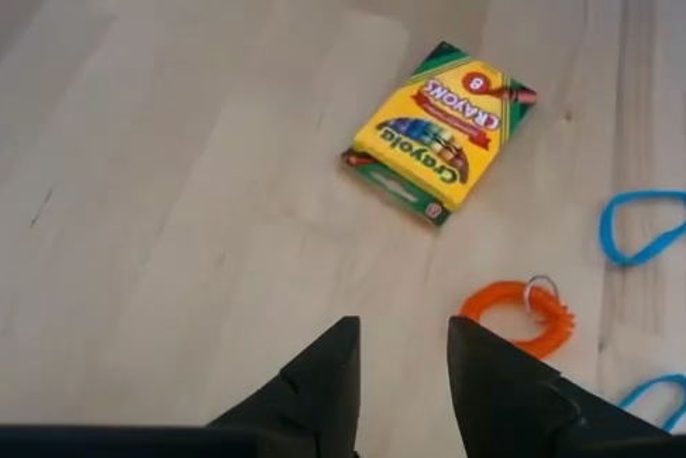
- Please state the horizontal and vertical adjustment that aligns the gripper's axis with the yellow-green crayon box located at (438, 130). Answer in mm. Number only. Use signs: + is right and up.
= [35, 35]
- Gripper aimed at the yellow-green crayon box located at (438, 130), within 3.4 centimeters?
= No.
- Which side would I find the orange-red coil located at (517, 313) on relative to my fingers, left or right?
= right
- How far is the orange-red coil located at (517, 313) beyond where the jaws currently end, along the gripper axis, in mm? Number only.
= 116
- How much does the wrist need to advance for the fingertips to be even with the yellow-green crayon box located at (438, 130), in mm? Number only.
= 177
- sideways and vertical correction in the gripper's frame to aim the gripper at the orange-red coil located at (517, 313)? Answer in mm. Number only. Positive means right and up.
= [71, -52]
